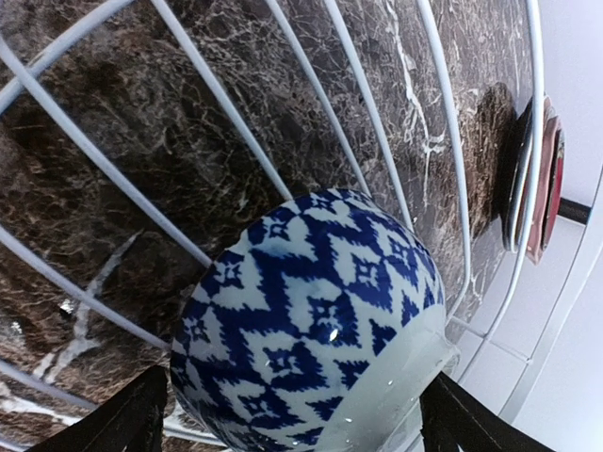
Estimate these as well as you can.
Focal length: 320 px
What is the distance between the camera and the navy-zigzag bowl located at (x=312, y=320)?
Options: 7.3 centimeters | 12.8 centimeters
7.3 centimeters

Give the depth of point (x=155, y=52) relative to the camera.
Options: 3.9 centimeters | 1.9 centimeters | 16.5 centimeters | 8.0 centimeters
8.0 centimeters

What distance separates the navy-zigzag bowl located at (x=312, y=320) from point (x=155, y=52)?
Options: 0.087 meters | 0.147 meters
0.087 meters

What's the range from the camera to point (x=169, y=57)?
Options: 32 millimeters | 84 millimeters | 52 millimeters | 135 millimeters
84 millimeters

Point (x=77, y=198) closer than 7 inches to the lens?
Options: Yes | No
Yes

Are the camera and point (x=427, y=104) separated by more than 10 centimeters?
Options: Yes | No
Yes

